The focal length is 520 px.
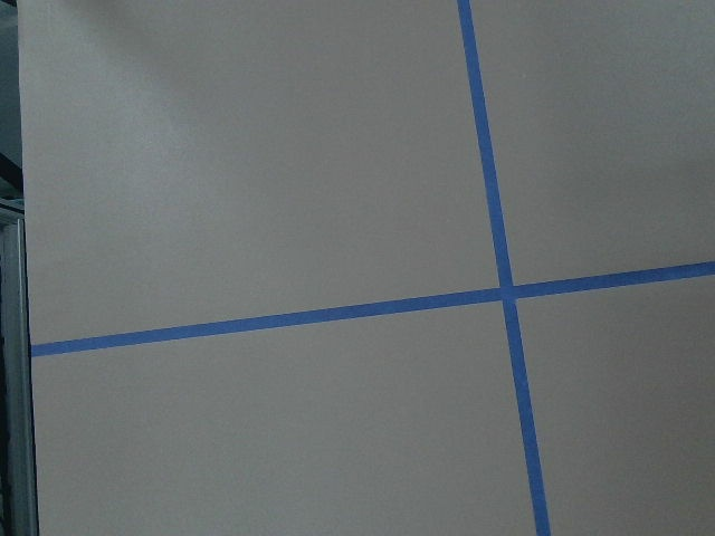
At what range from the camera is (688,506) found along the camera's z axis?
37.0 centimetres

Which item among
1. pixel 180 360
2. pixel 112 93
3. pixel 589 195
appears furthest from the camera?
pixel 112 93

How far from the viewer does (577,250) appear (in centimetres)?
39.7

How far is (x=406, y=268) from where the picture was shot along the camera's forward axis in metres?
0.412

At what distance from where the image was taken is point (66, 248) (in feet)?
1.472

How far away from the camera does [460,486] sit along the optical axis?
15.36 inches

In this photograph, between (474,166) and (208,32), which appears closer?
(474,166)

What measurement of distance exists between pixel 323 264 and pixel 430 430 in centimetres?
15.4

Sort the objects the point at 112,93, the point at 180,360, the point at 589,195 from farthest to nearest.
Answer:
the point at 112,93
the point at 180,360
the point at 589,195

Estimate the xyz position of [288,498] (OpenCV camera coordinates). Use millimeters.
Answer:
(-54, 178, 405)

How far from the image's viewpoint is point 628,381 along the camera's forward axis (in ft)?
1.258

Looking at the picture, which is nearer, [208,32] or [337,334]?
[337,334]

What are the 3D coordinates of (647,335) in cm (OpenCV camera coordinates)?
(21.6, 4.9, 38.5)

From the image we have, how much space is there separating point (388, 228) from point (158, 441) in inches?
10.04

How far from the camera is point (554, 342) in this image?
39.3 centimetres

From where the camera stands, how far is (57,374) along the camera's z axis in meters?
0.438

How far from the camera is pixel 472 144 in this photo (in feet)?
1.363

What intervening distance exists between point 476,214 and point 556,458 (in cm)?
19.3

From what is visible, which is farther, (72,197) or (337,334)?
(72,197)

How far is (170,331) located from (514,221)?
0.960 ft

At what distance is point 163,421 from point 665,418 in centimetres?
38.6

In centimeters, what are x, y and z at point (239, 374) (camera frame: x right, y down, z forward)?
(-9.5, 8.5, 41.9)

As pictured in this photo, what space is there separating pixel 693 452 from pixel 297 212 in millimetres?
347
